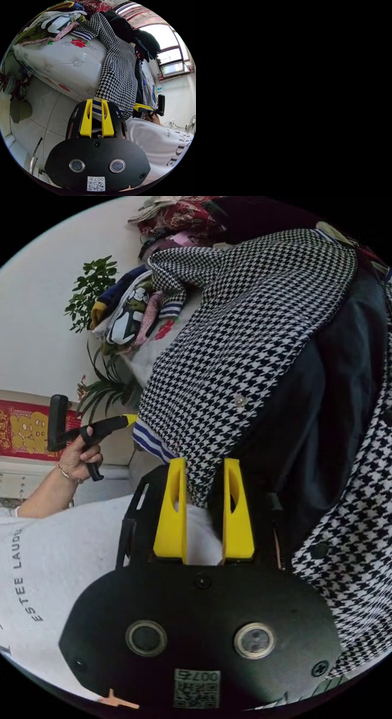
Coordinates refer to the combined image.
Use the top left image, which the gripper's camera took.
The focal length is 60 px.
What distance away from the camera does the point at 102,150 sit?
0.041m

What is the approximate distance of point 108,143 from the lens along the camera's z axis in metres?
0.046

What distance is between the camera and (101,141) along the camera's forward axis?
0.048 m

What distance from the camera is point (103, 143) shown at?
0.151 ft

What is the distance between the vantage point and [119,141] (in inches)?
1.85

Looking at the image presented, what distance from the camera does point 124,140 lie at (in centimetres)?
4.8

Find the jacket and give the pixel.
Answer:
(118,71)

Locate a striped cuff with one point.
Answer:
(81, 35)

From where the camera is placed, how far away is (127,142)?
4.5 cm

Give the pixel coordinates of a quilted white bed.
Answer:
(67, 61)
